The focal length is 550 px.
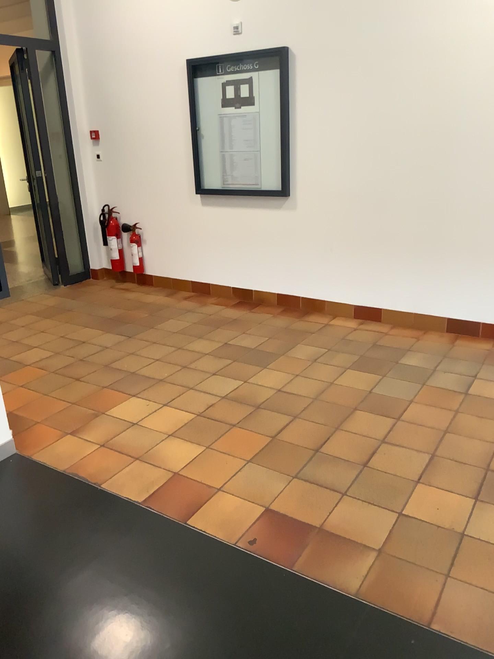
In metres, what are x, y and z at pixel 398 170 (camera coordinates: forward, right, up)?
(4.06, 1.13, 1.13)

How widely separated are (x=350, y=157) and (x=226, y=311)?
163 cm

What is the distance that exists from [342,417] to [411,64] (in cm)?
251

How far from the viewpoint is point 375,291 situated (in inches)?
176

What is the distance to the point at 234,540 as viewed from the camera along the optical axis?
7.03 feet

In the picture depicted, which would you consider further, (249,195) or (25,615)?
(249,195)

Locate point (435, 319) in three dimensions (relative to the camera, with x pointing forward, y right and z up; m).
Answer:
(4.37, 1.51, 0.02)

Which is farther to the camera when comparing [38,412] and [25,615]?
[38,412]

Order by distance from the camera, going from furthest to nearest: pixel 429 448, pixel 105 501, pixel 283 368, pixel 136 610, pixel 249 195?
pixel 249 195 → pixel 283 368 → pixel 429 448 → pixel 105 501 → pixel 136 610

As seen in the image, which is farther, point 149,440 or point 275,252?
point 275,252

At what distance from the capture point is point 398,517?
223 centimetres

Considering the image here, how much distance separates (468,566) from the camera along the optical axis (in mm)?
1984

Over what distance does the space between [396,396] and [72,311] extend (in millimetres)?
3006

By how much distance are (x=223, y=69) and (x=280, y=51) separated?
547 millimetres

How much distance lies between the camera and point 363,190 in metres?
4.26

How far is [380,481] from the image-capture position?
2.46 m

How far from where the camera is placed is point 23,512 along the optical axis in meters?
2.33

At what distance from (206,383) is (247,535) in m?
1.44

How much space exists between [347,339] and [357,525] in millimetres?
2075

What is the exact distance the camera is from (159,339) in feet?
13.9

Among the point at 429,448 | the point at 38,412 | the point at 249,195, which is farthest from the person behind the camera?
the point at 249,195

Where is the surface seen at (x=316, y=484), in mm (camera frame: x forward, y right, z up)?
(2467, 318, -728)

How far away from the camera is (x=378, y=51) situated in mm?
3895
